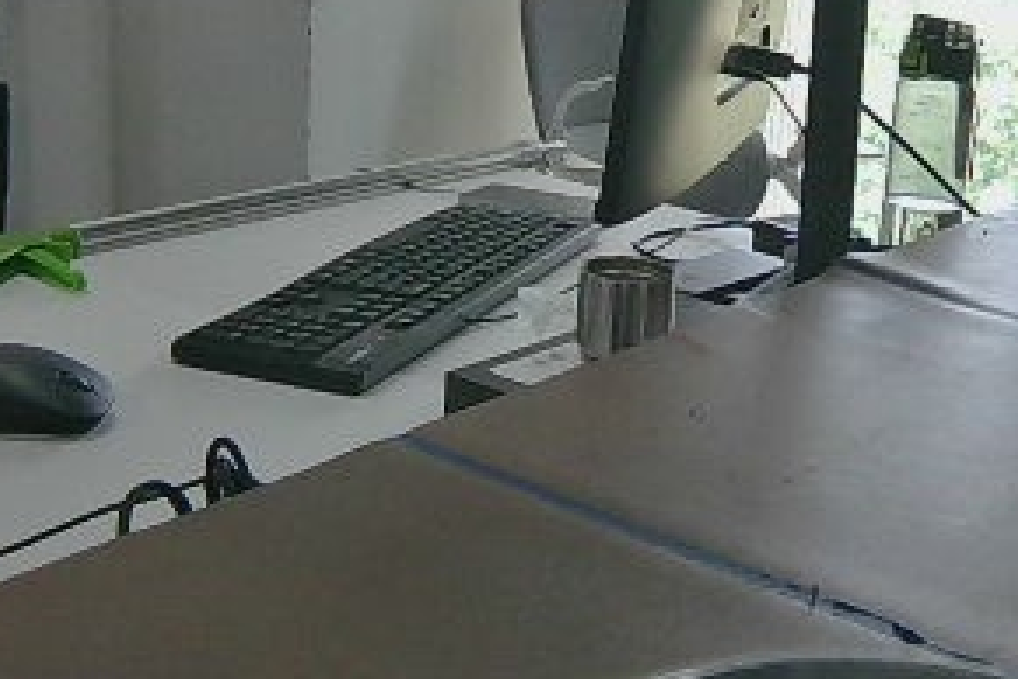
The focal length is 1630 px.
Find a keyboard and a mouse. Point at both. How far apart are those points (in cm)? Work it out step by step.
Keyboard: at (341, 327), depth ≈ 113.3 cm
Mouse: at (8, 386), depth ≈ 96.1 cm
Gap across the image ≈ 15.6 cm
Depth gap = 113.3 - 96.1 = 17.2 cm
Straight-line distance = √(gap across the image² + depth gap²) = √(15.6² + 17.2²) = 23.2 cm
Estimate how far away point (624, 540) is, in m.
0.66
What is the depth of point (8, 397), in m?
0.96
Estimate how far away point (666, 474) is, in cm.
72.5
